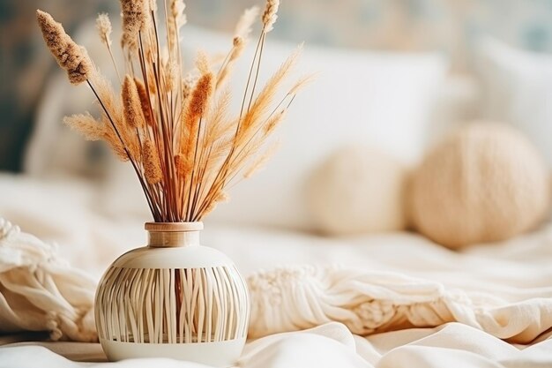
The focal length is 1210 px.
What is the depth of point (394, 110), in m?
2.08
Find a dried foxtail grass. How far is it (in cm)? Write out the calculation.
Location: (64, 49)
Edge pixels: (37, 11), (85, 80)
Span in pixels = √((85 − 37)² + (80 − 11)²) = 84 px
Real span ≈ 7.9 cm
Depth = focal length × real span / span in pixels = 1210 × 7.9 / 84 = 113.8 cm
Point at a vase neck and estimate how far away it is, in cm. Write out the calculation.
Location: (173, 234)
Edge pixels: (148, 235), (198, 233)
Span in pixels = √((198 − 148)² + (235 − 233)²) = 50 px
Real span ≈ 4.9 cm
Depth = focal length × real span / span in pixels = 1210 × 4.9 / 50 = 118.6 cm
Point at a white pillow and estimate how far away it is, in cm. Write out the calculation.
Location: (322, 120)
Edge pixels: (110, 210), (446, 62)
Span in pixels = √((446 − 110)² + (210 − 62)²) = 367 px
Real span ≈ 61.8 cm
Depth = focal length × real span / span in pixels = 1210 × 61.8 / 367 = 203.8 cm
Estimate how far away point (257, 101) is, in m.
1.18
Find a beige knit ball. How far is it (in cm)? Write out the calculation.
Location: (479, 186)
Edge pixels: (410, 213), (542, 163)
Span in pixels = √((542 − 410)² + (213 − 163)²) = 141 px
Real span ≈ 21.5 cm
Depth = focal length × real span / span in pixels = 1210 × 21.5 / 141 = 184.5 cm
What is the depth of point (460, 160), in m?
1.84
